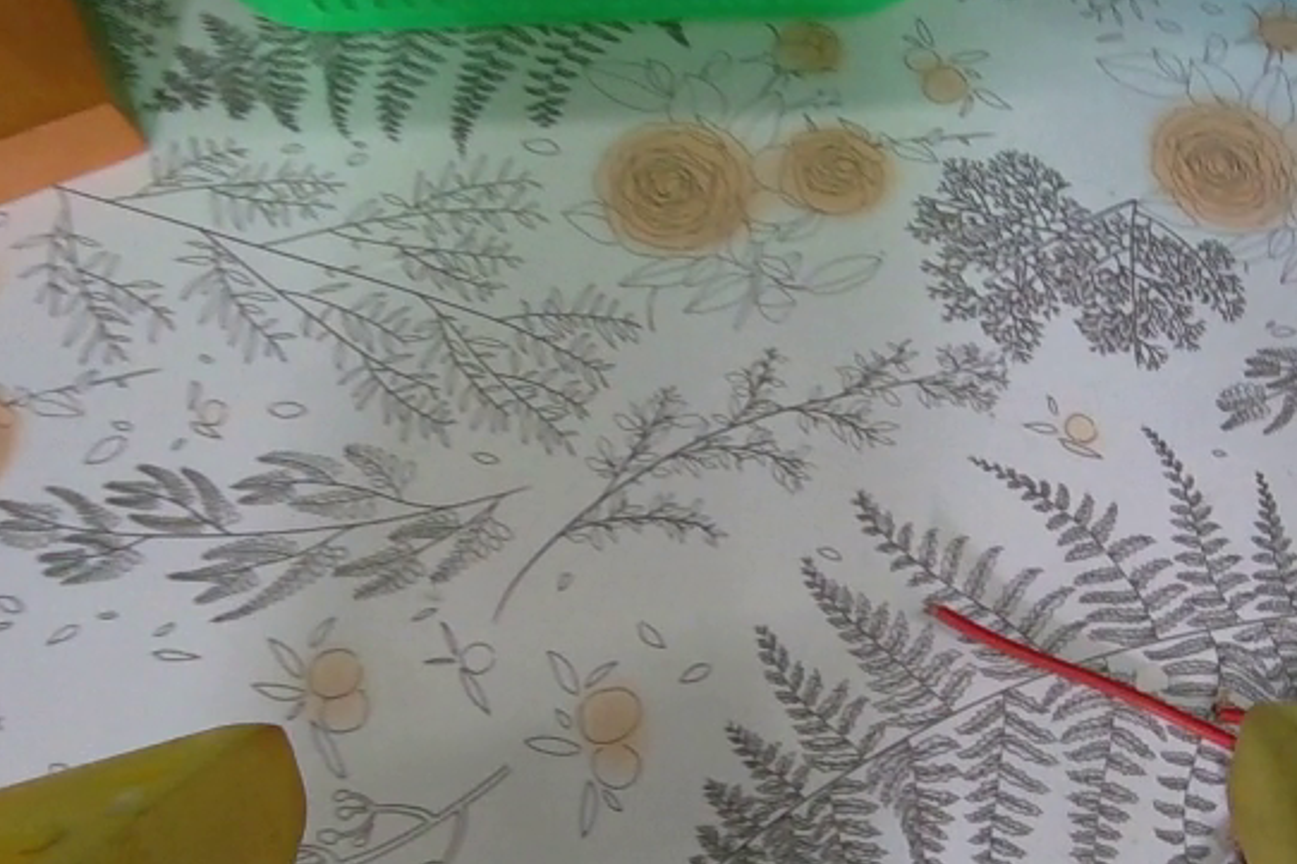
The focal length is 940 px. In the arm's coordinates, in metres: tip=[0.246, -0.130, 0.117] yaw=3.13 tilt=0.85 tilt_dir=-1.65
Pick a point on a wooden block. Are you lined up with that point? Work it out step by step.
Wooden block: pixel (49, 120)
Going straight down, the gripper lands at: (720, 784)
Gap right in the picture ≈ -0.159 m
Gap up in the picture ≈ 0.143 m
Picture right, in the arm's axes = (cos(yaw), sin(yaw)) = (cos(3.13), sin(3.13)) = (-1.000, 0.012)
Picture up, in the arm's axes = (-sin(yaw), cos(yaw)) = (-0.012, -1.000)
Move = gap right * picture right + gap up * picture up = -0.159 * (-1.000, 0.012) + 0.143 * (-0.012, -1.000) = (0.157, -0.145) m
New position = tip + move = (0.246, -0.130) + (0.157, -0.145) = (0.403, -0.275) m
Length of the move = sqrt(0.157^2 + (-0.145)^2) = 0.214 m
Lined up (within 0.02 m)? 0.214 >= 0.02, so no
